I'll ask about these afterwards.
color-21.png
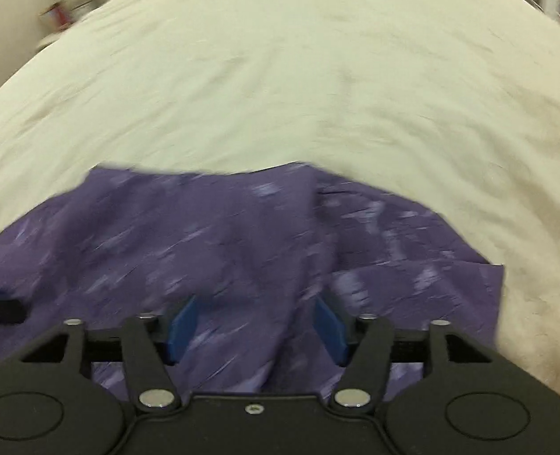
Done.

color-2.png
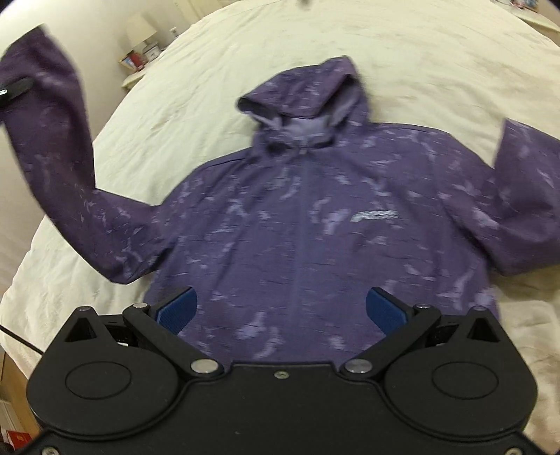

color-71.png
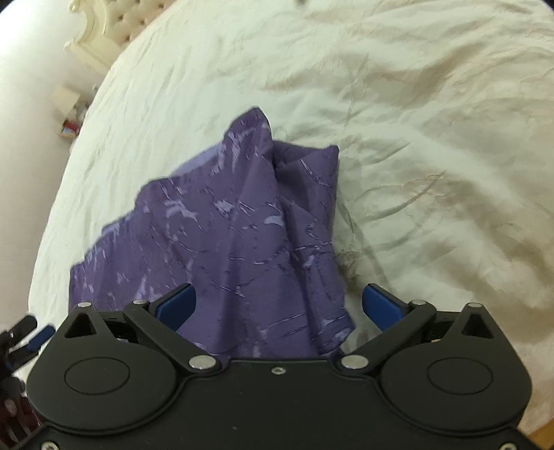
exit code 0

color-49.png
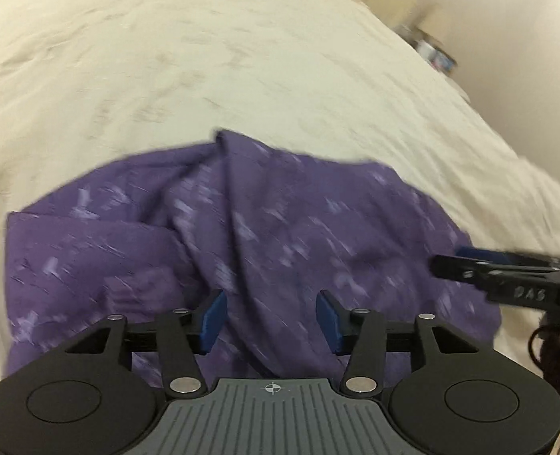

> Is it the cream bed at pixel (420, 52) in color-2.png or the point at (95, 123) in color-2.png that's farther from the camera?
The point at (95, 123) in color-2.png.
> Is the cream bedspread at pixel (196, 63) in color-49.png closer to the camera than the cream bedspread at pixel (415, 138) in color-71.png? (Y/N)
N.
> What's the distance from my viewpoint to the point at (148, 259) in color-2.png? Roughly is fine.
325 millimetres.
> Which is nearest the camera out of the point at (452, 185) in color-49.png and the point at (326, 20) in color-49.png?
The point at (452, 185) in color-49.png.
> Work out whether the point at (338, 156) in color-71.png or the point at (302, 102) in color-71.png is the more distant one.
The point at (302, 102) in color-71.png.
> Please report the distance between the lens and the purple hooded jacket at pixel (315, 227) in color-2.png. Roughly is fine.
299 millimetres.
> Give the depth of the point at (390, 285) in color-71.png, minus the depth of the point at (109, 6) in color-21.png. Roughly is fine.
-727 millimetres.
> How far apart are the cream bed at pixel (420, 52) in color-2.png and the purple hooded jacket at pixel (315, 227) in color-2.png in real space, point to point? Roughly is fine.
468 millimetres.
